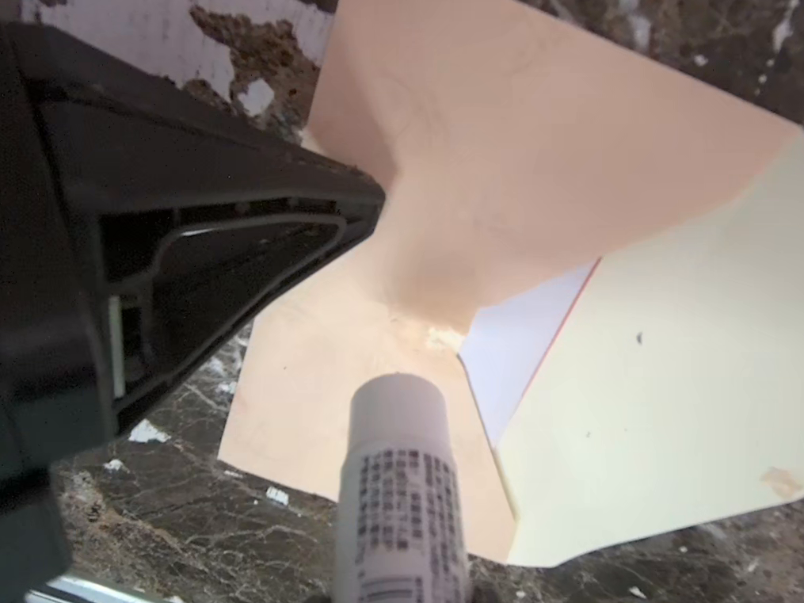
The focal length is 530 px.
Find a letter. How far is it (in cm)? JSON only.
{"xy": [523, 337], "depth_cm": 16.0}
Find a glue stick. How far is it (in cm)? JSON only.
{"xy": [396, 468], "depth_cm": 10.1}
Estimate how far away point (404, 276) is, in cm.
15.5
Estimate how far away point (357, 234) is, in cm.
14.0
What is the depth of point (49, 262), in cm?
6.1
